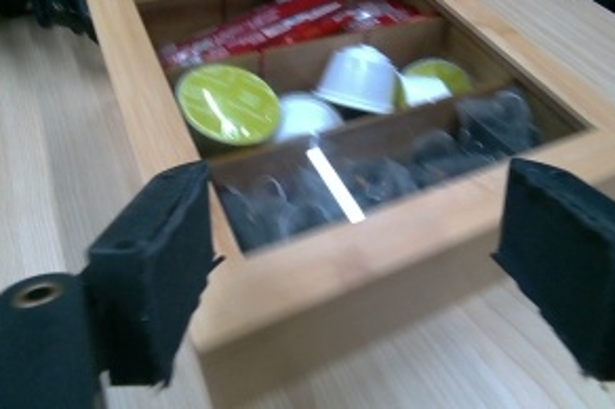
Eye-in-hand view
What's the z-distance of the cup located at (x=359, y=79) from the camera, in meters? No need to be exact.
0.26 m
Before I pick it up, is the cup located at (x=359, y=79) wider than 0.026 m?
Yes
